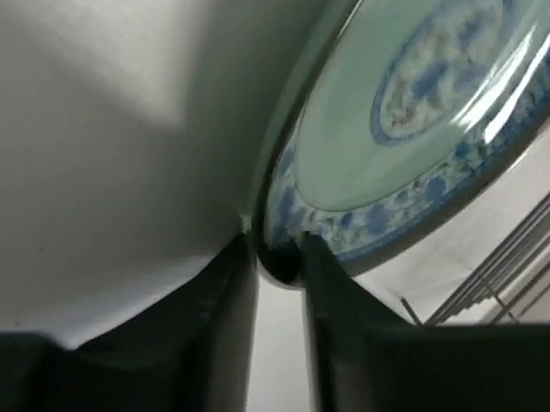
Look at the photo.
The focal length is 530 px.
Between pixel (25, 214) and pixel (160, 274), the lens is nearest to pixel (25, 214).
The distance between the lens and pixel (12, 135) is 0.078 m.
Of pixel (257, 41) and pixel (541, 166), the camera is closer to pixel (257, 41).
